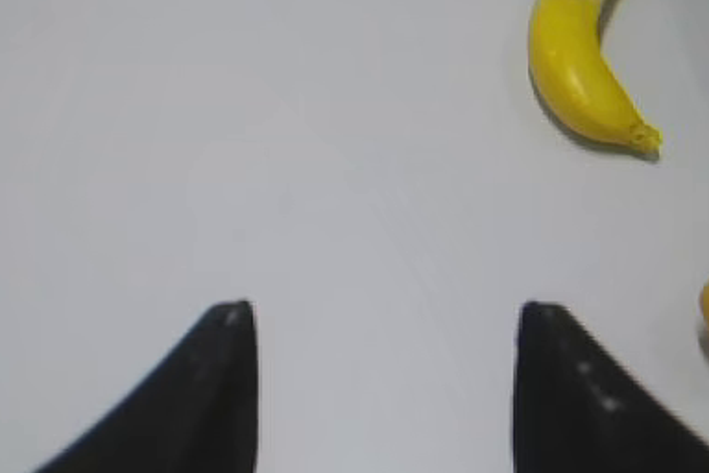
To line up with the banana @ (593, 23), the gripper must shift right.
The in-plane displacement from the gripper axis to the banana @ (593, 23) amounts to 11.7 centimetres right and 4.8 centimetres down.
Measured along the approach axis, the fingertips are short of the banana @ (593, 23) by 37.2 centimetres.
